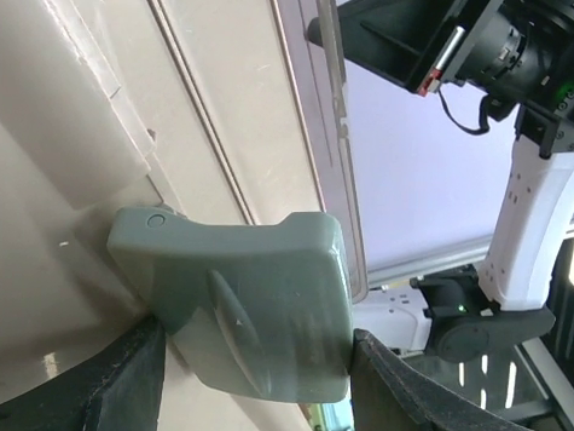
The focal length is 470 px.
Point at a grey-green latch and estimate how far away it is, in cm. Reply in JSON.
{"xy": [249, 299], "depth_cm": 12.5}
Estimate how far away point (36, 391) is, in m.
0.087
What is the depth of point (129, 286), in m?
0.141
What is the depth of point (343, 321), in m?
0.129
